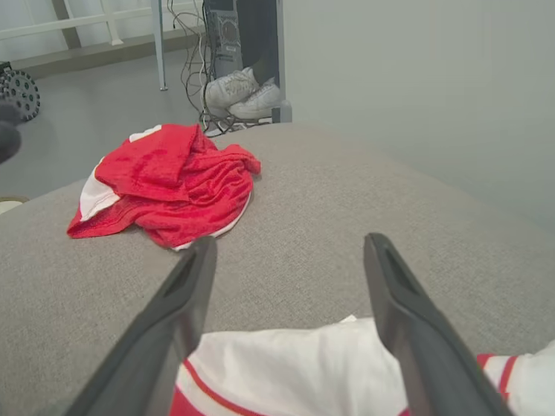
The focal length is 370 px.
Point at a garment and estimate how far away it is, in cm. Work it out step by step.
Pixel: (169, 185)
Edges: (90, 176), (250, 194)
Apparent size = √((250 - 90)² + (194 - 176)²) = 161 px
Real size ≈ 16.8 cm
Distance = focal length · real size / apparent size = 370 · 16.8 / 161 = 38.6 cm
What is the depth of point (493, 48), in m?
0.55
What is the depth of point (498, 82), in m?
0.57
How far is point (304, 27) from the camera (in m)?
0.83
